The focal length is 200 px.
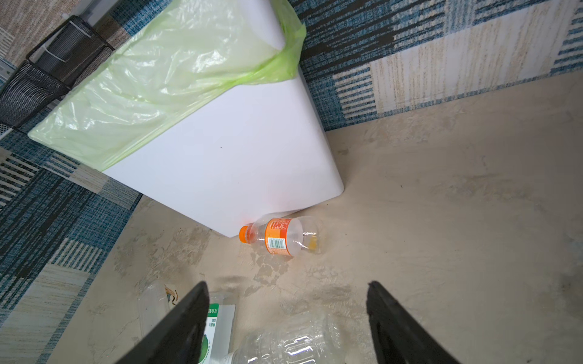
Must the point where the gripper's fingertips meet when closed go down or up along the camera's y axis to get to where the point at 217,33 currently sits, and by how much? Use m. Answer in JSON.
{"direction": "up", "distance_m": 0.158}

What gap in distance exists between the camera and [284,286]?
0.336 meters

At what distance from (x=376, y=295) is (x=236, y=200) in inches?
11.35

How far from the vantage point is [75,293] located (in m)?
0.620

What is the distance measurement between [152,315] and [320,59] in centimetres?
52.2

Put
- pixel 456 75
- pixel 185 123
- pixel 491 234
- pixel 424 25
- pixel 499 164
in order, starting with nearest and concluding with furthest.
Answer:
pixel 185 123 < pixel 491 234 < pixel 499 164 < pixel 424 25 < pixel 456 75

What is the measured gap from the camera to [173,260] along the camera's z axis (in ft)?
1.610

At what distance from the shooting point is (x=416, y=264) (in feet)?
0.892

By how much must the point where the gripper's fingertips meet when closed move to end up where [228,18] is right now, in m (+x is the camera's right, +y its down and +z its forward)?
(-0.044, -0.165, 0.062)

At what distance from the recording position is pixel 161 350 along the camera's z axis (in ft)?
0.199

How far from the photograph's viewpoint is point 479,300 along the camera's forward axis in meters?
0.229

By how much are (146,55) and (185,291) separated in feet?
1.359

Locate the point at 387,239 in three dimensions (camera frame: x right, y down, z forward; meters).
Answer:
(0.147, 0.082, 0.303)

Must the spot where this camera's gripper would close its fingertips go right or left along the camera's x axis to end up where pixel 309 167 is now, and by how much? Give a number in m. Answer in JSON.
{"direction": "right", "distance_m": 0.033}

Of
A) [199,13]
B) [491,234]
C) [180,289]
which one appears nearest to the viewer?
[199,13]

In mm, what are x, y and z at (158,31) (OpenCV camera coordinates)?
(-101, -109, 160)

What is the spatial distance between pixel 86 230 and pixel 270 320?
2.311ft

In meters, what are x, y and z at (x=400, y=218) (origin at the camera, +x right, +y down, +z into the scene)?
(0.169, 0.054, 0.310)

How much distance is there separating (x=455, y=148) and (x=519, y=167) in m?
0.074

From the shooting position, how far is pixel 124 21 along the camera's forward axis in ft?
1.296

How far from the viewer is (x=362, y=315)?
0.886ft

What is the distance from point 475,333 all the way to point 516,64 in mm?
380

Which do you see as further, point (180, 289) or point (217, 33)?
point (180, 289)

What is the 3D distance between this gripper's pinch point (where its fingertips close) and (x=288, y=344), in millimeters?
194

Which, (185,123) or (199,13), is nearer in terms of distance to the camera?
(199,13)

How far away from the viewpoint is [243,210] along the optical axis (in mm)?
369

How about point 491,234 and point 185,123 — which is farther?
point 491,234
